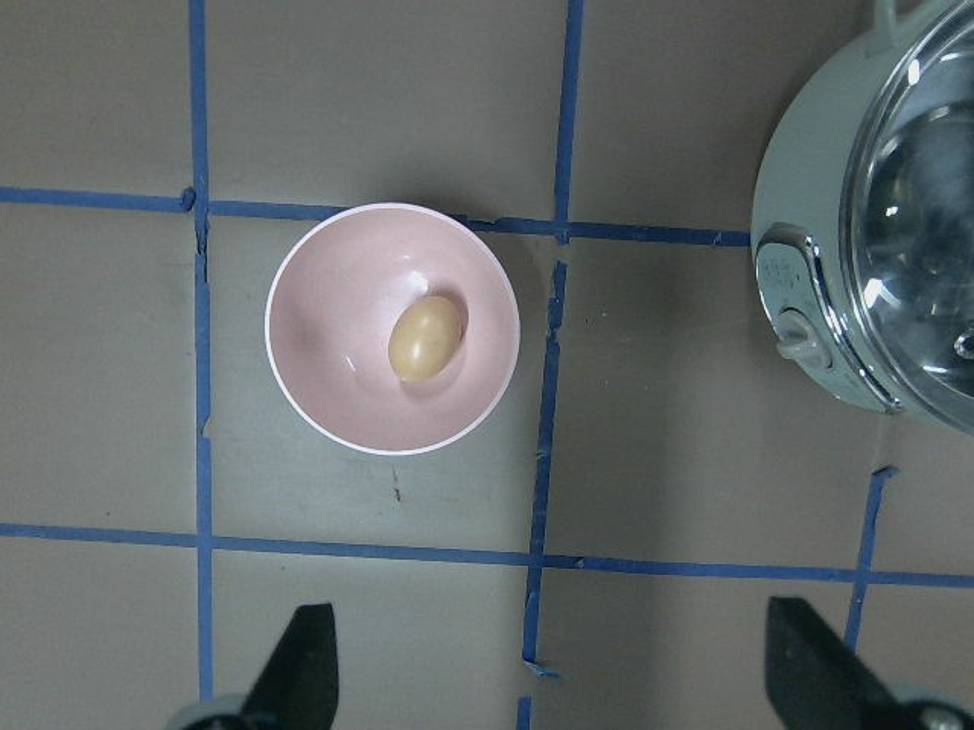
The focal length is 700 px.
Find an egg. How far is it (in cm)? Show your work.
Location: (423, 341)
Edges: (392, 371), (456, 307)
Size in pixels = √((456 - 392)² + (371 - 307)²) = 91 px
Real size ≈ 5.9 cm
Depth = focal length · real size / size in pixels = 700 · 5.9 / 91 = 45.4 cm
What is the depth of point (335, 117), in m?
0.455
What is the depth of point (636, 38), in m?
0.446
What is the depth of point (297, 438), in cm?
49.5
